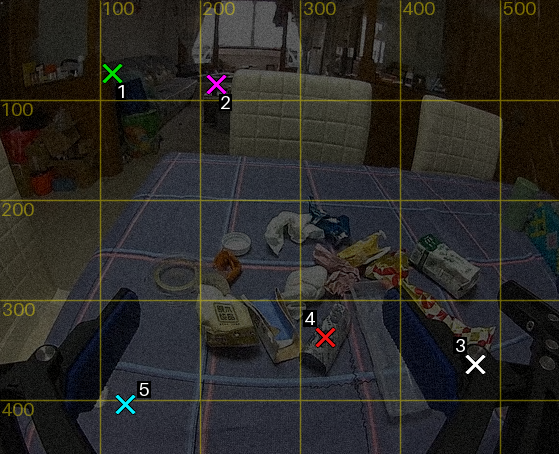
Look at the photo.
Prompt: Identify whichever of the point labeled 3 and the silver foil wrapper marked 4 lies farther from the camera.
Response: The silver foil wrapper marked 4.

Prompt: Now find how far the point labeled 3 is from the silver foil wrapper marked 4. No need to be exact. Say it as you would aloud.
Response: Twenty-two centimetres.

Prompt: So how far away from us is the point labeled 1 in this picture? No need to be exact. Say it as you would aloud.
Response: One hundred seventy-eight centimetres.

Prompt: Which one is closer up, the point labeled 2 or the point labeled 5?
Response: The point labeled 5.

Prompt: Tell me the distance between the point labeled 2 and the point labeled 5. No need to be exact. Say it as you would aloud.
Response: Four hundred sixty-four centimetres.

